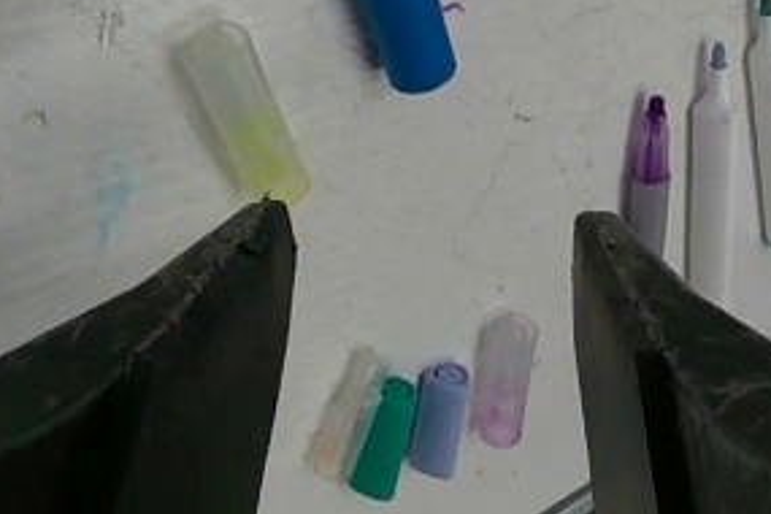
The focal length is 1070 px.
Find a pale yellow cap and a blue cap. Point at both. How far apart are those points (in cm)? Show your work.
Pale yellow cap: pixel (247, 112), depth: about 19.9 cm
Blue cap: pixel (401, 9), depth: about 20.6 cm
Gap across the image: about 3.5 cm
Depth gap = 20.6 - 19.9 = 0.7 cm
Distance = sqrt(gap across the image^2 + depth gap^2) = sqrt(3.5^2 + 0.7^2) = 3.6 cm
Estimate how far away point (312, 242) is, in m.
0.23
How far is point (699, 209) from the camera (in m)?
0.33
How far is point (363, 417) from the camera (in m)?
0.27
